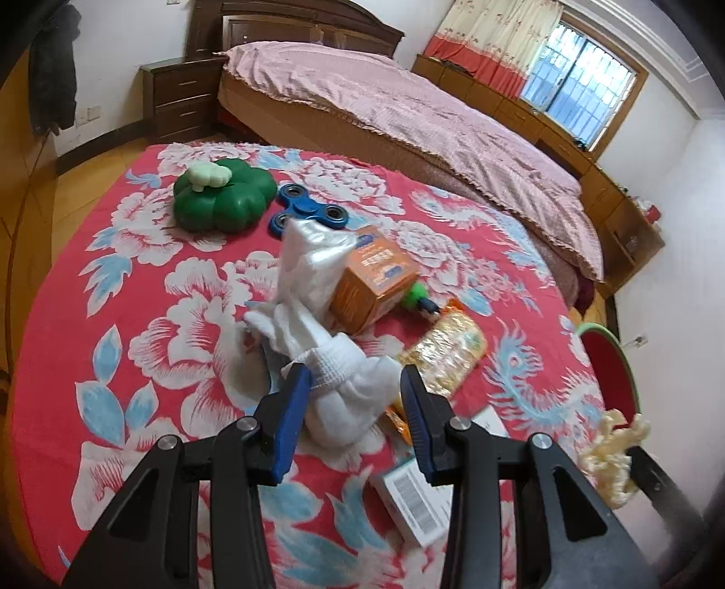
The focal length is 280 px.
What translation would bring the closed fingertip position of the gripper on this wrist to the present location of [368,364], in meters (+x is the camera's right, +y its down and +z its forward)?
(0.005, -0.003, 0.005)

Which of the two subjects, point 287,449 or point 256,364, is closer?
point 287,449

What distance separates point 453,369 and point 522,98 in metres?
3.62

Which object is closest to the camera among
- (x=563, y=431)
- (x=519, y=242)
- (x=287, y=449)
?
(x=287, y=449)

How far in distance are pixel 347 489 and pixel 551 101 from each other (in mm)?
3789

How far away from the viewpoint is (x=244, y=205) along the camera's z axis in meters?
0.19

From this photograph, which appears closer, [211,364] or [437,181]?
[211,364]

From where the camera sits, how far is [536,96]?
211.7 cm

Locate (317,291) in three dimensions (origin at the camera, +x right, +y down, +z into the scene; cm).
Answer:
(-2.1, -0.5, 13.8)

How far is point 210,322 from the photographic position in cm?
15.6

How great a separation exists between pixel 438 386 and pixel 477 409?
0.05 meters

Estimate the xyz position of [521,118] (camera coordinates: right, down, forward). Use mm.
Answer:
(1674, -1876, 2057)

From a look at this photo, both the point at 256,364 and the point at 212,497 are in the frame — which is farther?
the point at 256,364

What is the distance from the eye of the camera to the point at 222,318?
0.524ft

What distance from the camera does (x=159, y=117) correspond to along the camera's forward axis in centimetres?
92.9

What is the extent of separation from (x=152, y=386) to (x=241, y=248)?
120mm

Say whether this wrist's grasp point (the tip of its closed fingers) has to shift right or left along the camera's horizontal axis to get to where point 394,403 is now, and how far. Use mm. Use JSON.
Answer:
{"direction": "right", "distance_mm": 20}

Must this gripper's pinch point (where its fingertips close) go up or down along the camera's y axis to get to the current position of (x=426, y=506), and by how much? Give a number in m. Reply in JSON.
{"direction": "down", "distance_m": 0.072}

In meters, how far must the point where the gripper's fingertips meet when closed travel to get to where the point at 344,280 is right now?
0.05

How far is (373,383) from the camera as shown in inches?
5.16

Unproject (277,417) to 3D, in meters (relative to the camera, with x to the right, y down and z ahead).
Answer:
(-0.026, 0.037, 0.081)

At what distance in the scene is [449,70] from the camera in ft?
7.21

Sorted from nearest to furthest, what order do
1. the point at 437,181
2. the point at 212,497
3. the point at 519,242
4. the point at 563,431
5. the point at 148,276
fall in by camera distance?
the point at 212,497 < the point at 148,276 < the point at 563,431 < the point at 519,242 < the point at 437,181

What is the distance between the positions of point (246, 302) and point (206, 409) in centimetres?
7.4

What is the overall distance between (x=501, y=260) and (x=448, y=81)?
10.559 ft

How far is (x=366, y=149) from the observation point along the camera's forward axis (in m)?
0.80

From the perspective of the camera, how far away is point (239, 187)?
0.20 metres
